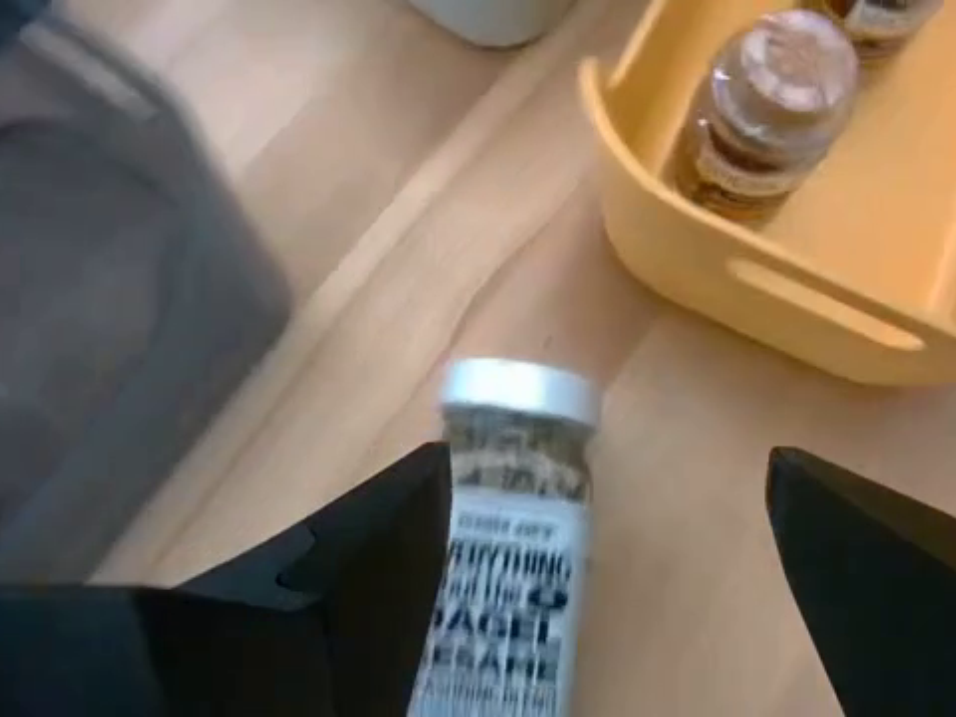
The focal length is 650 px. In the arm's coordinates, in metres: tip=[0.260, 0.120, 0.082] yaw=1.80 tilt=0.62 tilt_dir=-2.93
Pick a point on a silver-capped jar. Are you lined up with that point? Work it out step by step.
Silver-capped jar: pixel (510, 536)
Spot straight below the gripper: (577, 494)
Error right in the image ≈ -0.016 m
Error up in the image ≈ -0.010 m
Image right, in the arm's axes = (cos(yaw), sin(yaw)) = (cos(1.80), sin(1.80)) = (-0.227, 0.974)
Image up, in the arm's axes = (-sin(yaw), cos(yaw)) = (-0.974, -0.227)
Move = error right × image right + error up × image up = -0.016 × (-0.227, 0.974) + (-0.010) × (-0.974, -0.227) = (0.013, -0.013) m
New position = tip + move = (0.260, 0.120) + (0.013, -0.013) = (0.273, 0.107) m
Length of the move = √(0.013² + (-0.013)²) = 0.018 m
Lined up (within 0.02 m)? 0.018 < 0.02, so yes
